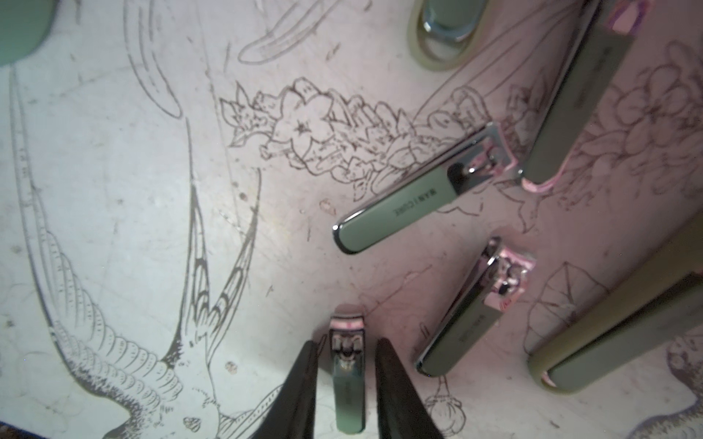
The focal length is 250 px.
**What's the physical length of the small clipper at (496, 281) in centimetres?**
Approx. 5.2 cm.

